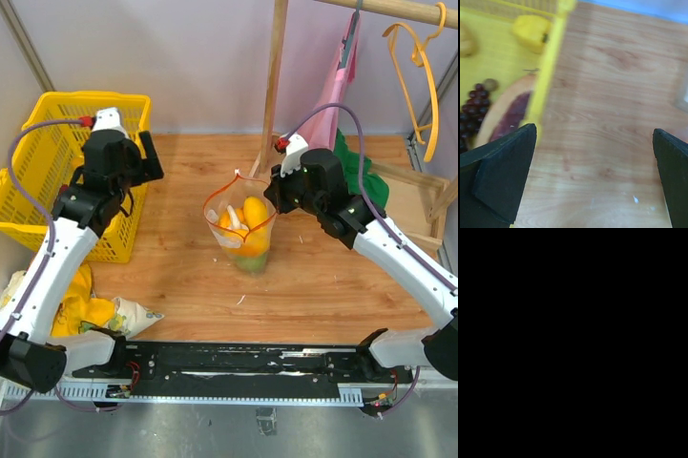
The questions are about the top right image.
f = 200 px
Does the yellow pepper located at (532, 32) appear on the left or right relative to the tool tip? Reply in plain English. The lateral correction needed for the yellow pepper located at (532, 32) is to the left.
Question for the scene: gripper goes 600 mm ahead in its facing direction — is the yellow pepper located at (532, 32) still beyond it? no
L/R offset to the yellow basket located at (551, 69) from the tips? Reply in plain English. The horizontal offset in the image from the tool tip to the yellow basket located at (551, 69) is 49 mm left.
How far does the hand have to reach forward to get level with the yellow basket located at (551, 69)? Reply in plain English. Projected onto the approach axis, the distance from the fingertips to the yellow basket located at (551, 69) comes to 91 mm.
